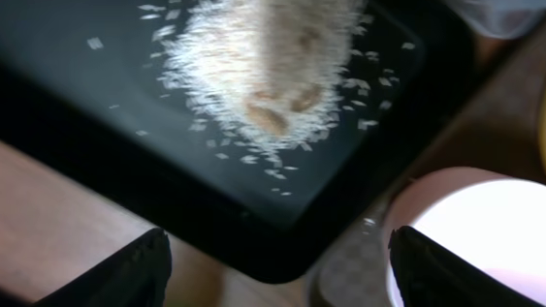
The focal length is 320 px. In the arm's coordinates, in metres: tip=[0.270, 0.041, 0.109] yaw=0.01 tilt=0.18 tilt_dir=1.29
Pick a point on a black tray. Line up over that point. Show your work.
Black tray: pixel (46, 84)
Where the gripper would land: (267, 136)
Error right in the image: about -0.138 m
Error up in the image: about 0.033 m
Image right, in the arm's axes = (cos(yaw), sin(yaw)) = (cos(0.01), sin(0.01)) = (1.000, 0.010)
Image up, in the arm's axes = (-sin(yaw), cos(yaw)) = (-0.010, 1.000)
Move = error right * image right + error up * image up = -0.138 * (1.000, 0.010) + 0.033 * (-0.010, 1.000) = (-0.138, 0.032) m
Target = tip + move = (0.270, 0.041) + (-0.138, 0.032) = (0.132, 0.073) m
Distance to move = sqrt((-0.138)^2 + 0.032^2) = 0.142 m
Lined up already (within 0.02 m)? 0.142 >= 0.02, so no
